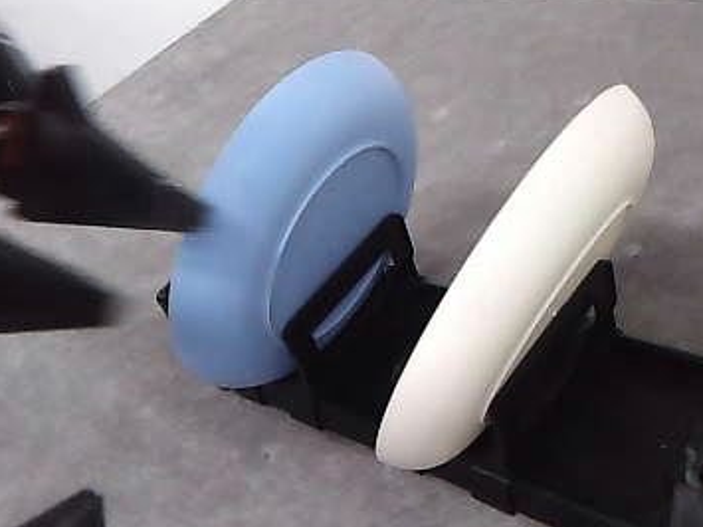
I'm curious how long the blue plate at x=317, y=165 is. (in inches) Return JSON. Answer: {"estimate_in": 7.3}
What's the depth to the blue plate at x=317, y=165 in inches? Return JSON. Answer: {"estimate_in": 17.1}
